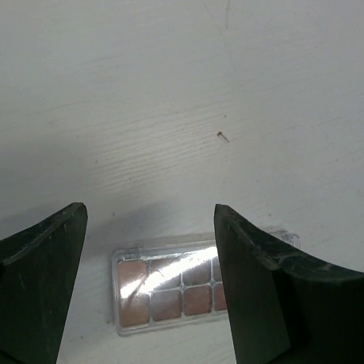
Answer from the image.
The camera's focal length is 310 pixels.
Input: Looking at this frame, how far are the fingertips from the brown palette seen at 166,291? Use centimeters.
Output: My estimate: 7.7cm.
